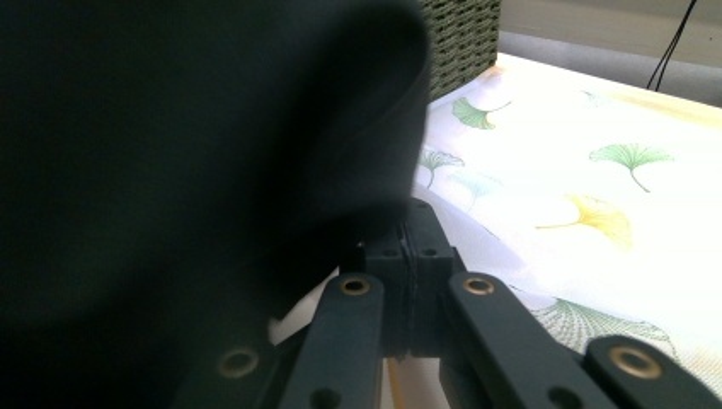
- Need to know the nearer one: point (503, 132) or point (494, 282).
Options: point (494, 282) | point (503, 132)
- point (494, 282)
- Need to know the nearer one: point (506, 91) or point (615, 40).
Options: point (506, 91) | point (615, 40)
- point (506, 91)
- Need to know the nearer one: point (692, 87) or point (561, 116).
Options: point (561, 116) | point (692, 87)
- point (561, 116)
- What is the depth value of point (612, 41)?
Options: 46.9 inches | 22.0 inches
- 46.9 inches
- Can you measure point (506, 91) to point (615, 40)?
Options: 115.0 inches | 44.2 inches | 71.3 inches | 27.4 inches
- 44.2 inches
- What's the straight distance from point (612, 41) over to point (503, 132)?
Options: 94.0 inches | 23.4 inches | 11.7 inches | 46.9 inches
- 46.9 inches
